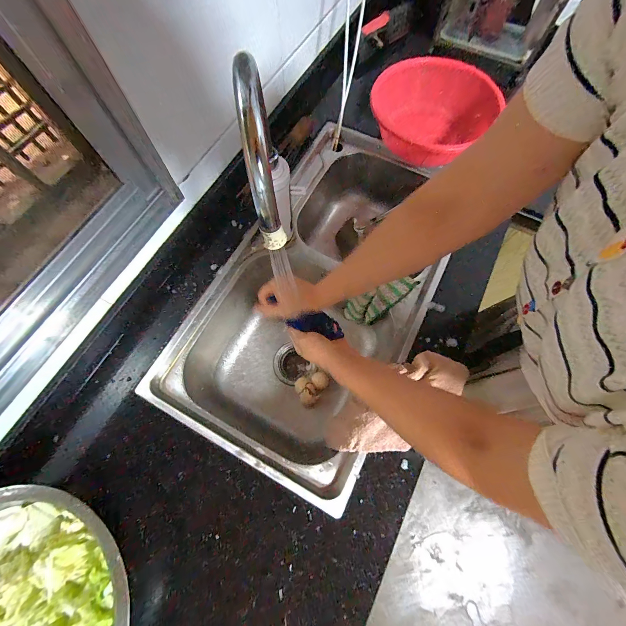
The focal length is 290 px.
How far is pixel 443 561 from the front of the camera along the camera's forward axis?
3.328 ft

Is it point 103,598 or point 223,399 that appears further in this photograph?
point 223,399

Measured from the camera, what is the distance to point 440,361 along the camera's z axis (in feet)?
1.590

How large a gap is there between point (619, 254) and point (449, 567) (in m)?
1.286

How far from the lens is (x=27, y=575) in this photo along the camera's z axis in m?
0.348

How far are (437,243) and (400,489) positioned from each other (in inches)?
14.65

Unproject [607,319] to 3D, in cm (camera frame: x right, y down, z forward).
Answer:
(19.2, 0.4, 18.6)

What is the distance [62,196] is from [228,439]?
525 millimetres

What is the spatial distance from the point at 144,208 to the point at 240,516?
0.508 m

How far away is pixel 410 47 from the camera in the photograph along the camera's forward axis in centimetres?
78.6

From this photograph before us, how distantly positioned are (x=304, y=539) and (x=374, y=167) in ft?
2.591

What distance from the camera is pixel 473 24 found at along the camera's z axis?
70.2cm

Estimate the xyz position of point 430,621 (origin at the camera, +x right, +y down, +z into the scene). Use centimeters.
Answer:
(40.2, 105.2, 97.3)

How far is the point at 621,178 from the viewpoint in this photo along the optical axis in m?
0.191

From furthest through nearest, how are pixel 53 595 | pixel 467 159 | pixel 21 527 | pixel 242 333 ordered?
pixel 242 333 > pixel 21 527 > pixel 53 595 > pixel 467 159

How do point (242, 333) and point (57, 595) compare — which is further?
point (242, 333)

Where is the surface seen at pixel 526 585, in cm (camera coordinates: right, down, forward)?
(75.1, 95.6, 100.1)

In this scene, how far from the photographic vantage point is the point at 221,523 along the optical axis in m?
0.426

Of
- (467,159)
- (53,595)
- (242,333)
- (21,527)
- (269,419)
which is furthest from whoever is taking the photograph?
(242,333)

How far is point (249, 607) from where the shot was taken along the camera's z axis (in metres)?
0.393

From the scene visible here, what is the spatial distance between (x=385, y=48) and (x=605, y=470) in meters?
1.025

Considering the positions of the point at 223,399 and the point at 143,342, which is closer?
the point at 143,342

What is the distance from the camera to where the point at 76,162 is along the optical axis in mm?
495
